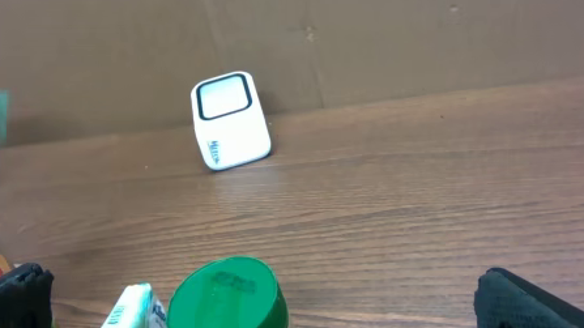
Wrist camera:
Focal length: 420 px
Please find the distance between the green-lidded jar and the gripper's fingertips.
=> about 14.2 centimetres
